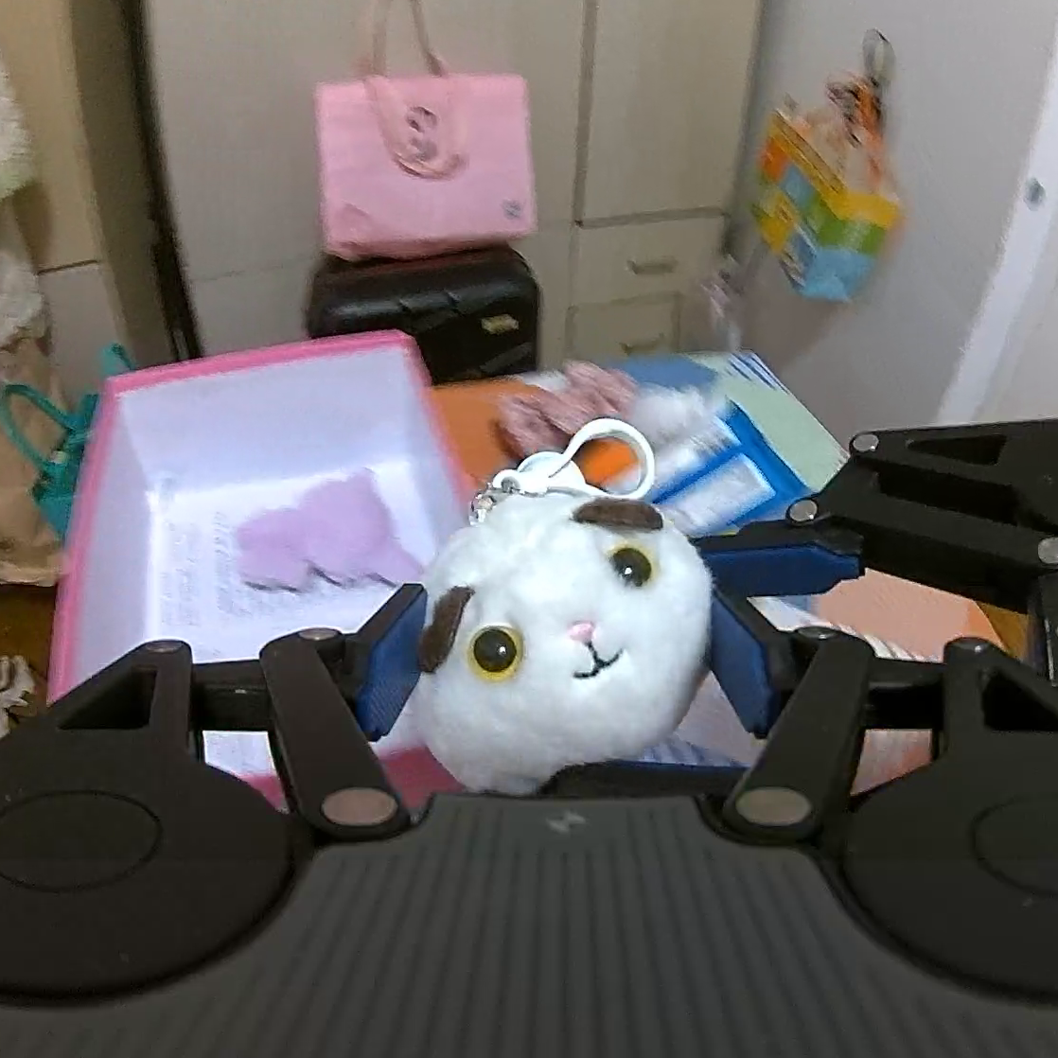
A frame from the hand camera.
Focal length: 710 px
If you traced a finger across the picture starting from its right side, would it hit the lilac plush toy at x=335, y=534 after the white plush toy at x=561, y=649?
yes

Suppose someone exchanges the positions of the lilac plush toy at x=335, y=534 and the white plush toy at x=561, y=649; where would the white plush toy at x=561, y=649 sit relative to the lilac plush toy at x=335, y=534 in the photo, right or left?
left

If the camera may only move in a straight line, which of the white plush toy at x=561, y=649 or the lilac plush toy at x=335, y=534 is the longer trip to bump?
the lilac plush toy

